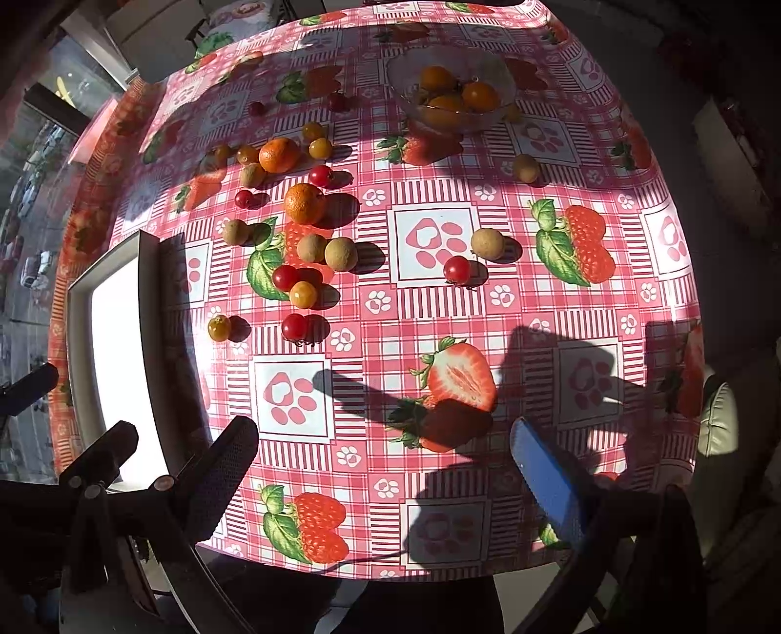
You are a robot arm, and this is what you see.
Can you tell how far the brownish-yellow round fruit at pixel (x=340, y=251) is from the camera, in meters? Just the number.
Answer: 0.220
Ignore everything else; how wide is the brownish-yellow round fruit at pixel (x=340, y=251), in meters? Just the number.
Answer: 0.025
